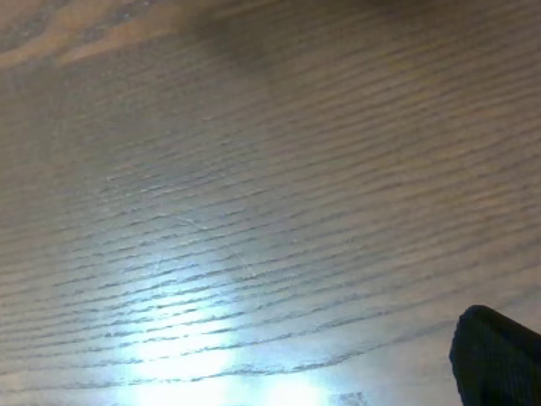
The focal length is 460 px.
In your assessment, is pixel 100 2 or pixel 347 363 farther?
pixel 347 363

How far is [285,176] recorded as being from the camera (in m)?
0.204

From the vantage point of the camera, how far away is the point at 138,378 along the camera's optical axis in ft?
0.745

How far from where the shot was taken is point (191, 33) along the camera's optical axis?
192mm

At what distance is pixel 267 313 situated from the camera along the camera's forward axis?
8.54 inches

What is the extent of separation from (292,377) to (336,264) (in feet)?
0.196

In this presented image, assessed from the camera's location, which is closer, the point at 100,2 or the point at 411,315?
the point at 100,2

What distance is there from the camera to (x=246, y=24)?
191 mm

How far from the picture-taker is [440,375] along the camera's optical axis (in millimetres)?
92

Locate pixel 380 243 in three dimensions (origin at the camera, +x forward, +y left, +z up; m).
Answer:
(0.208, -0.047, -0.018)

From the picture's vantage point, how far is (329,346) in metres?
0.219

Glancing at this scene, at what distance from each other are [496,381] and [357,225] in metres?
0.132

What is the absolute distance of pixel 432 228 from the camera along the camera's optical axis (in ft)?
0.676

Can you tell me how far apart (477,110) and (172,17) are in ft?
0.433

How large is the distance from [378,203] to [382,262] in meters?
0.026

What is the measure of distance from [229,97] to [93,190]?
0.256 ft

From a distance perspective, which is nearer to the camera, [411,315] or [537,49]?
[537,49]

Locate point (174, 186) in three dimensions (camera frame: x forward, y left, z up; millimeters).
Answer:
(206, 44, 8)

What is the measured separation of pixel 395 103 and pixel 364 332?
0.102 metres

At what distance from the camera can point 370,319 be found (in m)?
0.215

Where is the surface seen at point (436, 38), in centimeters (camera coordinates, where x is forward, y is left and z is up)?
(19.0, -6.5, 6.6)
